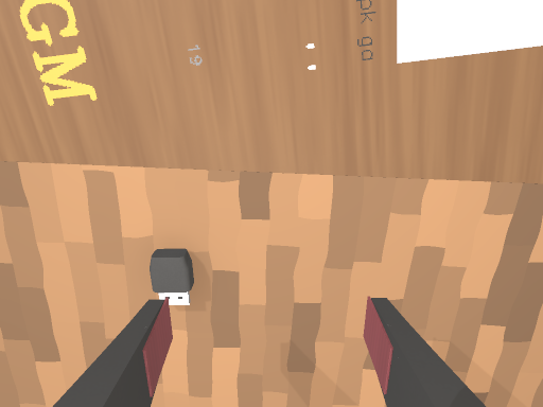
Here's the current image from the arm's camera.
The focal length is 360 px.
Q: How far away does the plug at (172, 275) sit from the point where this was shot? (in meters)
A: 0.165 m
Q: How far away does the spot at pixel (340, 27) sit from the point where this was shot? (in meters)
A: 0.139 m
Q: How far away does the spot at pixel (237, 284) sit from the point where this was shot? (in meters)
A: 0.179 m
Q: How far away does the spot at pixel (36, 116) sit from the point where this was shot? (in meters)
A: 0.152 m
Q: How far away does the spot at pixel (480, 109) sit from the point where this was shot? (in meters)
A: 0.149 m
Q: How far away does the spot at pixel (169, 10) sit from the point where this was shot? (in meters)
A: 0.137 m
